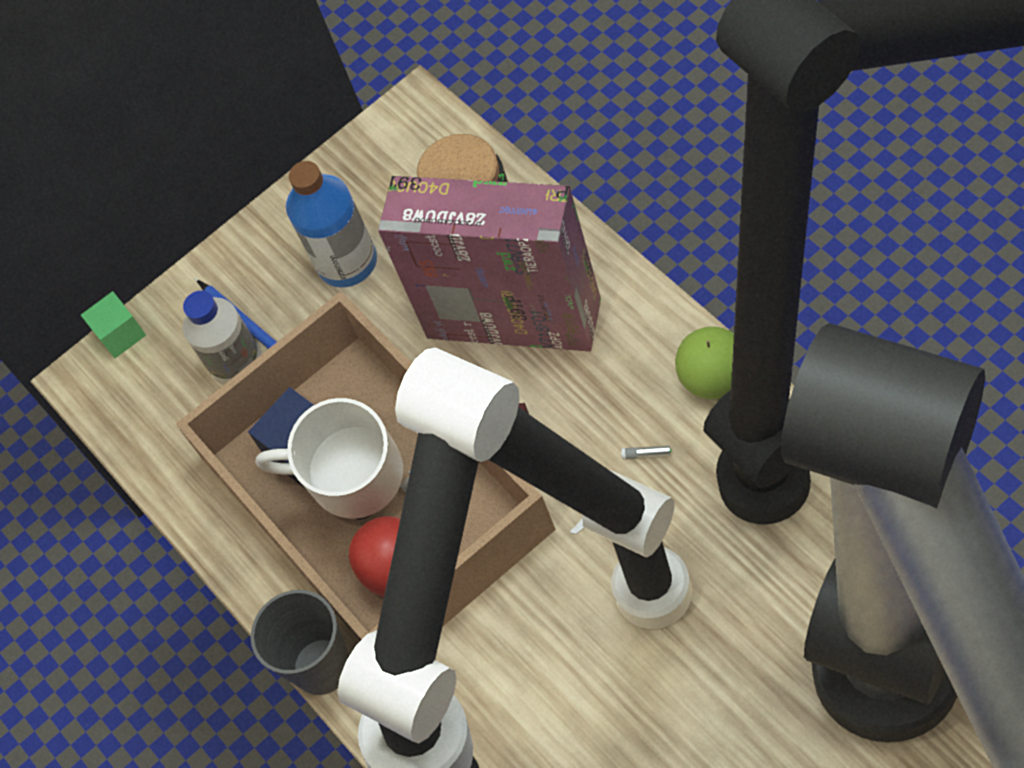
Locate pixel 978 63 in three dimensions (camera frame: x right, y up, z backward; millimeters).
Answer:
(675, 464, -2742)

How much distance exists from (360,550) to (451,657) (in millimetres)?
126

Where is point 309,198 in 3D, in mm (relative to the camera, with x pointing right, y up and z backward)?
(-191, 175, -1782)

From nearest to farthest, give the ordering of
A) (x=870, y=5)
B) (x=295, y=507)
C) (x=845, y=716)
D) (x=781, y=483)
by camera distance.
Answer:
(x=870, y=5)
(x=845, y=716)
(x=781, y=483)
(x=295, y=507)

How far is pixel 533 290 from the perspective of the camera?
171.9 centimetres

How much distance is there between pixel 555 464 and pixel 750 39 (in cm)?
30.9

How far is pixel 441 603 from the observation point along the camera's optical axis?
1176 mm

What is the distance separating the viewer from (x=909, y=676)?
1464 millimetres

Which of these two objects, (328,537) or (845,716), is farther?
(328,537)

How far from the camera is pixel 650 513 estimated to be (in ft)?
4.903

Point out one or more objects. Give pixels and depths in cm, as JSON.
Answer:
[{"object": "battery", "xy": [646, 452], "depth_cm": 173.5}, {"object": "bottle", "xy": [218, 335], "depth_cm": 179.0}]

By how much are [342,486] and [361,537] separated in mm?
61

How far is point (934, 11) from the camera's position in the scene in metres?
1.279

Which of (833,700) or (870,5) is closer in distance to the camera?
(870,5)

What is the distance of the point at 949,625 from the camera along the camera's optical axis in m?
1.199

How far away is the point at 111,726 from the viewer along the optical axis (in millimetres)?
2504

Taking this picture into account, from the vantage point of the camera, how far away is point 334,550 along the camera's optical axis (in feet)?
5.756

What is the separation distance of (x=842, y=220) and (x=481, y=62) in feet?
2.055
